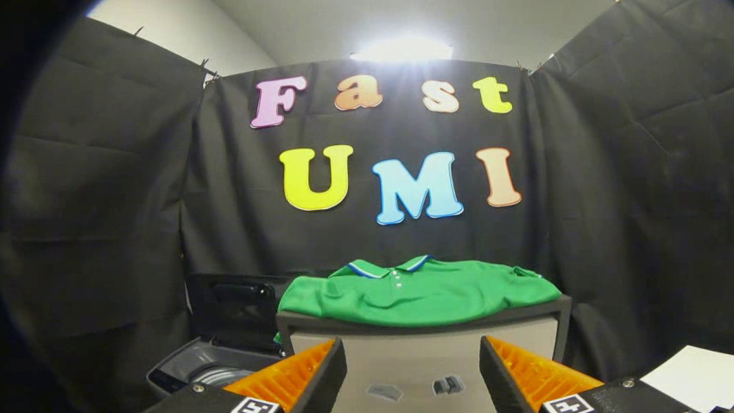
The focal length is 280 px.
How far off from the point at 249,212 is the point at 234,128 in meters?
0.477

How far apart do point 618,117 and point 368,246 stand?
1.127 metres

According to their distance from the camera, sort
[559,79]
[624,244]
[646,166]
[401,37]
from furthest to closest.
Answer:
[401,37], [559,79], [624,244], [646,166]

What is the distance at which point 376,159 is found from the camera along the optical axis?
46.99 inches

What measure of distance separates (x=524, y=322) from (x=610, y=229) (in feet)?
2.601

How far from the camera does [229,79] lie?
128.7 centimetres

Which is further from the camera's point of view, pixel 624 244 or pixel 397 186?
pixel 397 186

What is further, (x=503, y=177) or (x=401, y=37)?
(x=401, y=37)

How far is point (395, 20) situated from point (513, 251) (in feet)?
7.973

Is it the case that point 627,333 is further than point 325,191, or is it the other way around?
point 325,191

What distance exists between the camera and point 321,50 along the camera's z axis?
8.170 ft

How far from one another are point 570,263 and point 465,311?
91.4 cm

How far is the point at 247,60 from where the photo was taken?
203.9 centimetres

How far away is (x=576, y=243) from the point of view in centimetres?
86.4

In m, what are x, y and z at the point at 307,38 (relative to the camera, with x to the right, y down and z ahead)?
(-0.681, -1.908, 2.311)

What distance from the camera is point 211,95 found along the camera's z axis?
1235 millimetres

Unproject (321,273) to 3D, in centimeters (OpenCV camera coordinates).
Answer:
(-18.7, 29.9, 108.6)

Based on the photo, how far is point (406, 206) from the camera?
3.698 ft

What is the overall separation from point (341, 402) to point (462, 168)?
1.049m

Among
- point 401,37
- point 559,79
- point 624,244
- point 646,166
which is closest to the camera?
point 646,166

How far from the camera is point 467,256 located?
3.426 ft

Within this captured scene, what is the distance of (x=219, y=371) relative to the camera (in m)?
0.567

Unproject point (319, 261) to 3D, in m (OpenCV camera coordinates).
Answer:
(-0.196, 0.245, 1.099)
